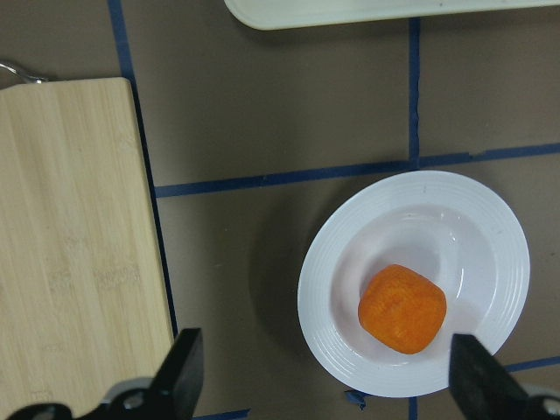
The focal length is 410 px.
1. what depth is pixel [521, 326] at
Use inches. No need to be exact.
approx. 17 inches
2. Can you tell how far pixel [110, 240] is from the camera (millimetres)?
approx. 350 millimetres
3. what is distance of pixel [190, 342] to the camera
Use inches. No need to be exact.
approx. 5 inches
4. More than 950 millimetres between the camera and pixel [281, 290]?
no
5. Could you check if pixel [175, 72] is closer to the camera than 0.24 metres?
no
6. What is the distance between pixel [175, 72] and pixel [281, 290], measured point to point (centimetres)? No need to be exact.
approx. 22 centimetres
